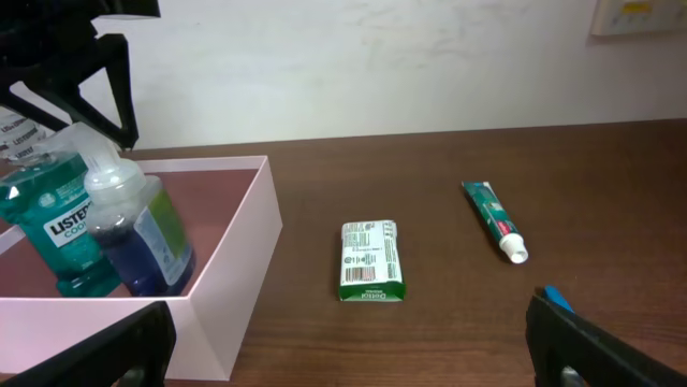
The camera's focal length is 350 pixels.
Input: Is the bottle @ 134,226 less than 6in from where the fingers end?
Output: no
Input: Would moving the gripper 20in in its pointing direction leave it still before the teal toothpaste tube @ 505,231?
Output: no
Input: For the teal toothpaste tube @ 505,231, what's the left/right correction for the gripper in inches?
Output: 6.3in to the right
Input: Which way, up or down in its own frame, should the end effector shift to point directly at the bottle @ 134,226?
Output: down
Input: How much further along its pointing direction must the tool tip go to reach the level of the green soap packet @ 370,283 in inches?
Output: 6.4in
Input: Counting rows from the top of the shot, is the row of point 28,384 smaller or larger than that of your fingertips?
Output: larger
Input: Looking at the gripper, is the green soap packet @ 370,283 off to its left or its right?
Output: right
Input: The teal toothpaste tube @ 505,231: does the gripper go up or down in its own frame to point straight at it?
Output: down
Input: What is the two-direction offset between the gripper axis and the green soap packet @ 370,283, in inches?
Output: 1.0in to the right, 4.7in down
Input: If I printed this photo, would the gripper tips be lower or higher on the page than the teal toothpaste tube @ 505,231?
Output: lower
